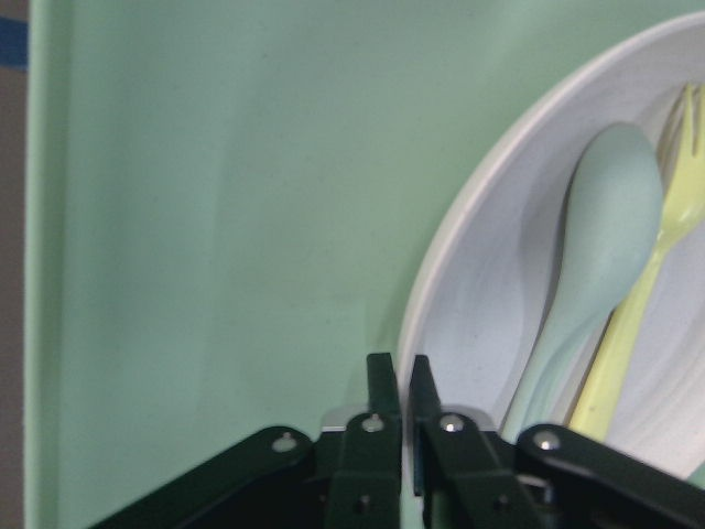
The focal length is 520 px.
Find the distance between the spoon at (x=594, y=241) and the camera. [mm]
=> 170 mm
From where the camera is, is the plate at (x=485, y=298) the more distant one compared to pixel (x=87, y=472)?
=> Yes
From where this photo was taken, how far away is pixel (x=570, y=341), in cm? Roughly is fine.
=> 19 cm
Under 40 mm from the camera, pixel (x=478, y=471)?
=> No
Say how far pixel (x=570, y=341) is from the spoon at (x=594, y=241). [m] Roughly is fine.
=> 0.04 m
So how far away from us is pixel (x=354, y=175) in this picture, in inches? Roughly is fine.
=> 6 in
